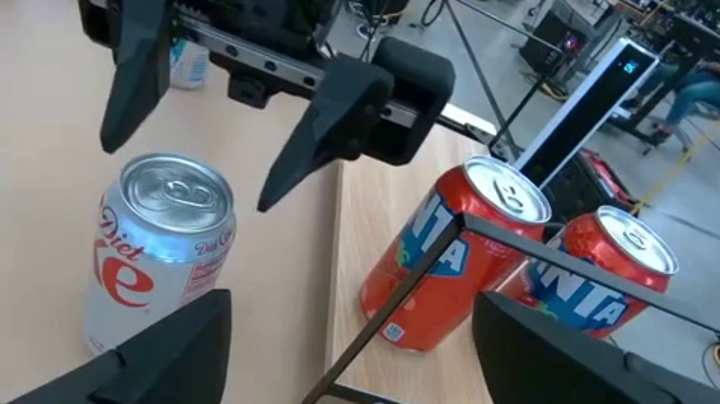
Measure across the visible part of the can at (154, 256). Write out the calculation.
True size ≈ 6.1 cm
Endpoints: (92, 248), (221, 265)
Size in pixels = sqrt((221 - 92)^2 + (265 - 248)^2) = 130 px
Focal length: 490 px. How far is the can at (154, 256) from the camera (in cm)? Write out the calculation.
Distance from the camera = focal length * true size / size in pixels = 490 * 6.1 / 130 = 23.0 cm
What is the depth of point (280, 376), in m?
0.338
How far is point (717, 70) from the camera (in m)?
3.466
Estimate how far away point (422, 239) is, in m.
0.282
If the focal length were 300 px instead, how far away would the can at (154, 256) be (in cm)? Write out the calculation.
Distance from the camera = focal length * true size / size in pixels = 300 * 6.1 / 130 = 14.1 cm
